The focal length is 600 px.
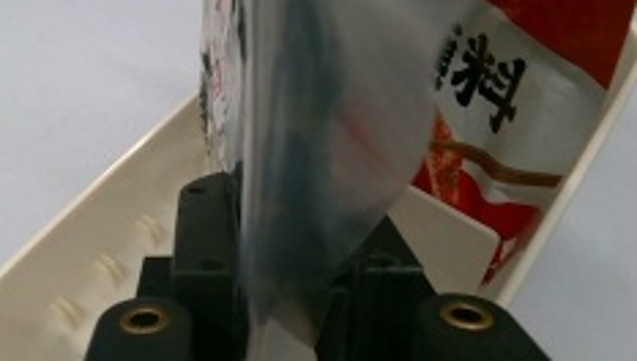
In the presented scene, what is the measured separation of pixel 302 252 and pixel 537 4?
4.55 inches

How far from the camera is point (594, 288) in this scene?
10.78 inches

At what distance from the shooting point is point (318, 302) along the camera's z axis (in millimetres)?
84

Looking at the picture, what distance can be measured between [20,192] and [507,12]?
22.8cm

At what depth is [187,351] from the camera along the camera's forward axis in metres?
0.065

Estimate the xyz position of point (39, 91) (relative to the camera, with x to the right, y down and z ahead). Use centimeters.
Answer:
(-15.7, -5.0, 31.5)

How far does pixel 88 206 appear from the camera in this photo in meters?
0.216

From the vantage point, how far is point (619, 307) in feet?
0.884

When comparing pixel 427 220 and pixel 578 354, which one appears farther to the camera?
pixel 578 354

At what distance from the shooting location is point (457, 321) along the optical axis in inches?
2.99

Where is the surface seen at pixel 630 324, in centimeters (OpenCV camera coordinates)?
(12.5, 5.9, 26.5)

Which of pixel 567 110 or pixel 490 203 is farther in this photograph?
pixel 490 203

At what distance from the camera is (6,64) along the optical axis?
32.5cm

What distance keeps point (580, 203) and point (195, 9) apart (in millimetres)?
237

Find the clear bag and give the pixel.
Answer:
(326,102)

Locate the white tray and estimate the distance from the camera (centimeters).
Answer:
(53, 293), 21.6 centimeters

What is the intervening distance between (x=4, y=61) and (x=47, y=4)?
0.056 meters

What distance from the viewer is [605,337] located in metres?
0.260

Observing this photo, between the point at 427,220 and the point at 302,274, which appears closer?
the point at 302,274
